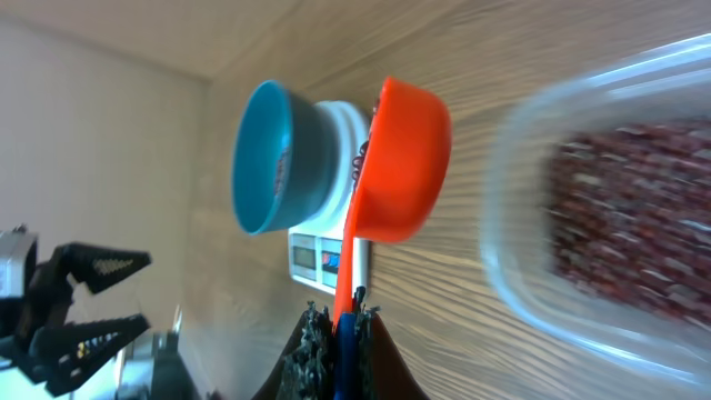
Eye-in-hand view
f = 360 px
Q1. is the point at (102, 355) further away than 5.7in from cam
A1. Yes

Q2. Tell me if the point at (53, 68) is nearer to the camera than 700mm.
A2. No

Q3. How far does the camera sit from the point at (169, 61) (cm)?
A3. About 95.4cm

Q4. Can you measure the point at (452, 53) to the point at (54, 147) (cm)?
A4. About 97.4cm

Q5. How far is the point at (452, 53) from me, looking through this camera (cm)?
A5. About 31.6cm

